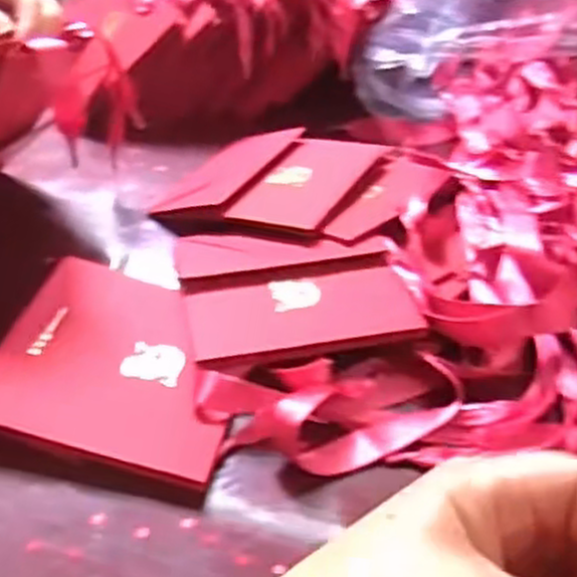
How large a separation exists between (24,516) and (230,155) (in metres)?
0.350

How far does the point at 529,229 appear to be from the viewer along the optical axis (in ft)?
1.746

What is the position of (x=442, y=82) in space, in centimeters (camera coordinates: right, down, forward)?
(15.8, -21.0, 80.7)

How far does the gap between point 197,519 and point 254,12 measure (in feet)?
1.513

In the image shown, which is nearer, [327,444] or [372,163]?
[327,444]

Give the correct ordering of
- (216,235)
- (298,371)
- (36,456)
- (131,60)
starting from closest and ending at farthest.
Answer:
1. (36,456)
2. (298,371)
3. (216,235)
4. (131,60)

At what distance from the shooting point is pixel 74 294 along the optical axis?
1.662 ft

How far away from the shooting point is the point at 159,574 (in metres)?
0.386

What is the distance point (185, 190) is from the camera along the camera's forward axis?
0.623 metres

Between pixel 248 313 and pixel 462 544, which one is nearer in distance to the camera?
pixel 462 544

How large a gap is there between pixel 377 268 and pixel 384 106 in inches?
11.43

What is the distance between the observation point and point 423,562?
9.38 inches

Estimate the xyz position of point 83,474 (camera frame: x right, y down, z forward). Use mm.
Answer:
(-106, 96, 421)

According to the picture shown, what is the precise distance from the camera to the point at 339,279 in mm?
522

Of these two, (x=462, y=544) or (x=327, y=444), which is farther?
(x=327, y=444)

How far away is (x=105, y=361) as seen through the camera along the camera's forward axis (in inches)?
18.43

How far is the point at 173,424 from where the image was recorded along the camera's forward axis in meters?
0.444

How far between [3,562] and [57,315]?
0.154 metres

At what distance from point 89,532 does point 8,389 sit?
0.094m

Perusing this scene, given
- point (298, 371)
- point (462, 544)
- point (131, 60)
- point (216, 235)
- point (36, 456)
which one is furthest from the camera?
point (131, 60)

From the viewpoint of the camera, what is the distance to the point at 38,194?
24.34 inches

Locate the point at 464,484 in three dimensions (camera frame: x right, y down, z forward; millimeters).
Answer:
(55, 61, 256)

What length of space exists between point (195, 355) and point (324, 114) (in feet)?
1.146
